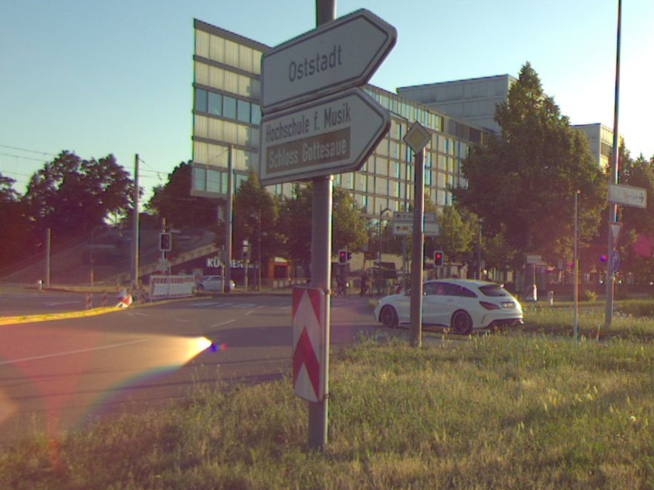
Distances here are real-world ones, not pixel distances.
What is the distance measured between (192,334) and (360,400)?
9.45 m

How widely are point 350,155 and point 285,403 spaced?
3.00m

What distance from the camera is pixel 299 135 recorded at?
17.8 ft

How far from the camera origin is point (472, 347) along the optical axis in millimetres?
11260

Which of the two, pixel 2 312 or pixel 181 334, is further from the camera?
pixel 2 312

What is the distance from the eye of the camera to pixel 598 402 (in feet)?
23.1

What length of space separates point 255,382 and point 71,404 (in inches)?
71.7

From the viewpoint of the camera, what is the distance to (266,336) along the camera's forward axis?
15.4m

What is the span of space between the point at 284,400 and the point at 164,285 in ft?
97.0

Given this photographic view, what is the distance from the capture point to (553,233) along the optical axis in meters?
44.3

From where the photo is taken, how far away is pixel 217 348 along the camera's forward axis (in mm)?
13426

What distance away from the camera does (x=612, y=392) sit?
7.47 m

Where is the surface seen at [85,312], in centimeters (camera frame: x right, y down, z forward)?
(-579, 164, 2043)

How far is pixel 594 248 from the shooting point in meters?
58.7

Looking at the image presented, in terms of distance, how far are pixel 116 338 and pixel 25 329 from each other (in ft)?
7.59

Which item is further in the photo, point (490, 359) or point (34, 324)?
point (34, 324)

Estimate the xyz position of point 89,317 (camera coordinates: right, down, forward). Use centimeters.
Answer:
(-529, 163, 1903)

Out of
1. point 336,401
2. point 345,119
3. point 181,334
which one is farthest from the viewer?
point 181,334

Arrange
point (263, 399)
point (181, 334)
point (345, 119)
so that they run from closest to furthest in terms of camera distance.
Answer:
1. point (345, 119)
2. point (263, 399)
3. point (181, 334)

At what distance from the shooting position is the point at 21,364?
36.2 ft

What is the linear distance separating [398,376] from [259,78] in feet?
11.7

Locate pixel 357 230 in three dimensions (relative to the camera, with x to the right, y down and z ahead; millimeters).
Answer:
(3025, -1349, 71619)

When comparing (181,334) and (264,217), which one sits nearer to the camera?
(181,334)
